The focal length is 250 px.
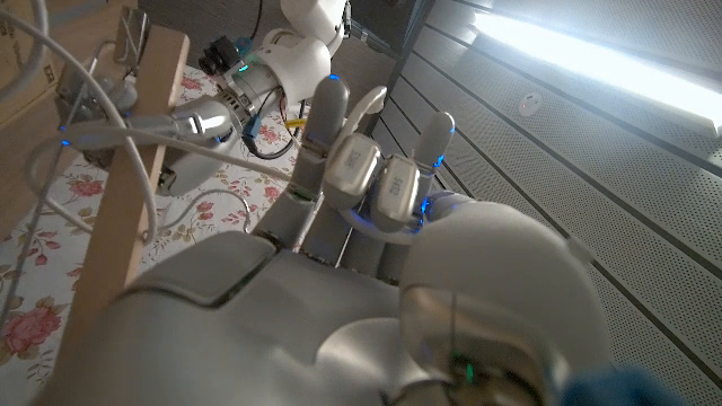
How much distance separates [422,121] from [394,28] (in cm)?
81.6

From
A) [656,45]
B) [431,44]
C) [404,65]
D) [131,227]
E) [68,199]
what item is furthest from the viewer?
[404,65]

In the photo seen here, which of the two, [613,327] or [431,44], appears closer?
[613,327]

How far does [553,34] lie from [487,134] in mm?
484

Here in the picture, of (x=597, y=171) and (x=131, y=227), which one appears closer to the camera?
(x=131, y=227)

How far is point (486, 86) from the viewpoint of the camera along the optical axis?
1516mm

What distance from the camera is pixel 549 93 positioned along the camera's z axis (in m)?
1.201

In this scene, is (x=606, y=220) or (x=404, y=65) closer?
(x=606, y=220)

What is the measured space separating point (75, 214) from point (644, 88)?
1.673m

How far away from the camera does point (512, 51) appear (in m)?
1.394

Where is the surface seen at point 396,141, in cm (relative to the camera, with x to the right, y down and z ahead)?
(28.1, -58.7, 226.3)

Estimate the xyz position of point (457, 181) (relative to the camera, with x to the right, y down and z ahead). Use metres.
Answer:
(0.593, -0.184, 1.616)

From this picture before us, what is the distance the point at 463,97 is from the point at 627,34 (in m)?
0.792

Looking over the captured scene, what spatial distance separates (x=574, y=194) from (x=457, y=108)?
34.73 inches

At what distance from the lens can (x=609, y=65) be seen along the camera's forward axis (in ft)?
3.194

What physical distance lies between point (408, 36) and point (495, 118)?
1.265 metres

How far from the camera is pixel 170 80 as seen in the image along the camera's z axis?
22.4 cm

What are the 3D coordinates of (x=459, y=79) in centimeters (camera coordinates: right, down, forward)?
(64.3, -83.4, 171.0)

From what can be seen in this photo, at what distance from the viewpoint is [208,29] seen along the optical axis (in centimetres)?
177.6

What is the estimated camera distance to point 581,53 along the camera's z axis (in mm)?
1054

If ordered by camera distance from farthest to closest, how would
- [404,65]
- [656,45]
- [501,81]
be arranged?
[404,65], [501,81], [656,45]

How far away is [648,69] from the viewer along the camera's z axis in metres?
0.884

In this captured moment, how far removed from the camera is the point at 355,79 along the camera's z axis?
228.1cm
